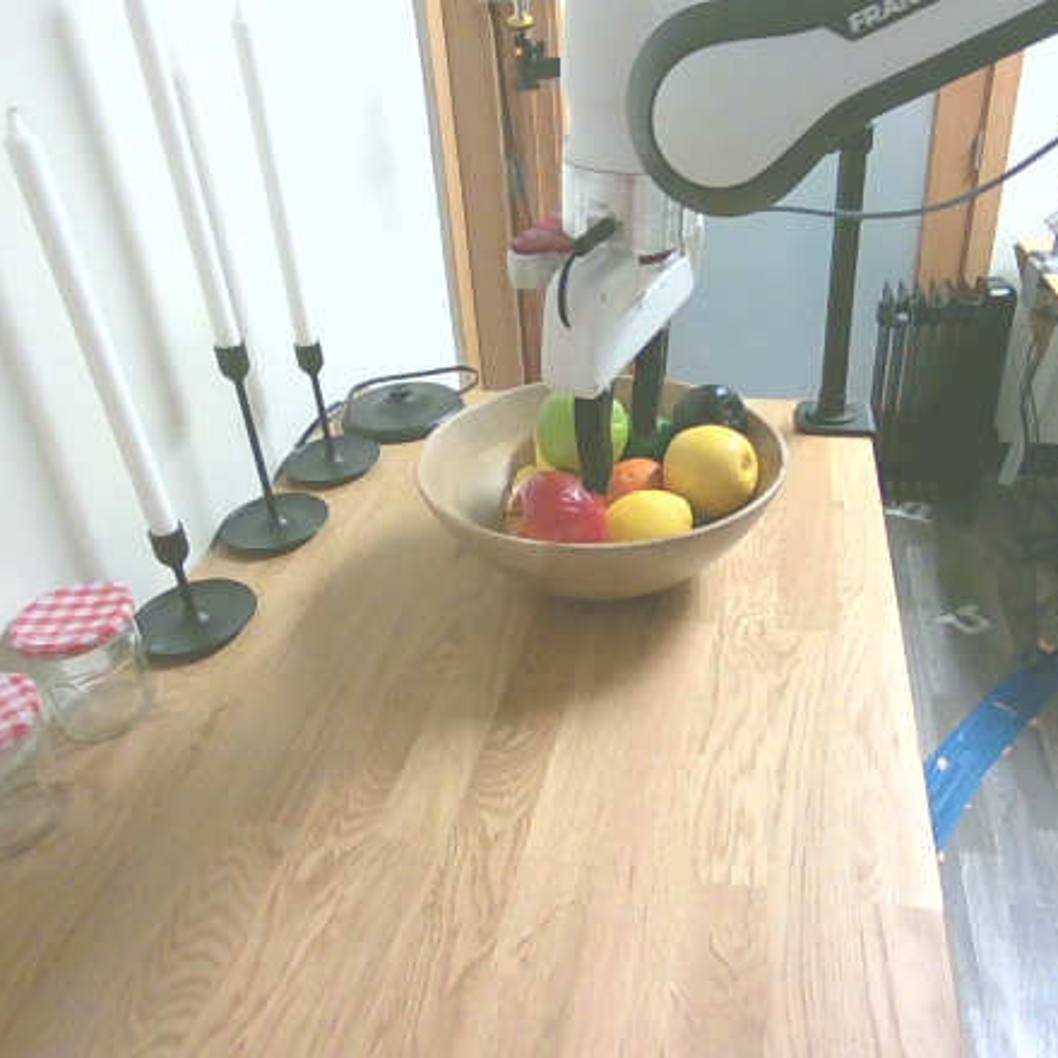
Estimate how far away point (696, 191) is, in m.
0.46
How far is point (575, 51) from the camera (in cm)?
54.2
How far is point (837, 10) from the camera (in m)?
0.41
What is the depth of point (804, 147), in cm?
43.9
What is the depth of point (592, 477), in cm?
67.7
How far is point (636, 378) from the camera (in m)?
0.72
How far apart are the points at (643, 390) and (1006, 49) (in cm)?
36.7
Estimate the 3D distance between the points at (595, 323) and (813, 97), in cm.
18.1
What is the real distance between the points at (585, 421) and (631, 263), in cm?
11.2
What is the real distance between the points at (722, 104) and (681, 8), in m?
0.12
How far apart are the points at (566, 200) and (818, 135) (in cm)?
19.9
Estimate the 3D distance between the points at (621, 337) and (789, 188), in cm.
17.0
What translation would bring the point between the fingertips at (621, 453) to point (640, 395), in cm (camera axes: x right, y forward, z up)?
1.6, 1.6, 4.5
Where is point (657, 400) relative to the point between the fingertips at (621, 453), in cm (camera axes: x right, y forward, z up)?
2.9, 1.4, 4.1
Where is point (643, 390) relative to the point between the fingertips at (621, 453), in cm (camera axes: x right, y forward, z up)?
1.7, 1.3, 4.8
